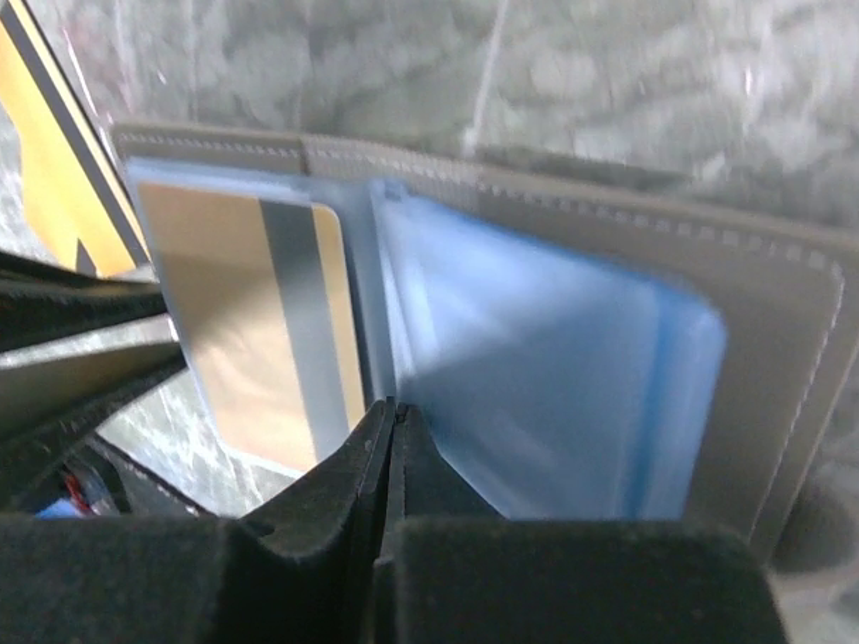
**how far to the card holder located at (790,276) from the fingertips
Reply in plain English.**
The gap is 9.1 centimetres.

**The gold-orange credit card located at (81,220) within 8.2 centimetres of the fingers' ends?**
No

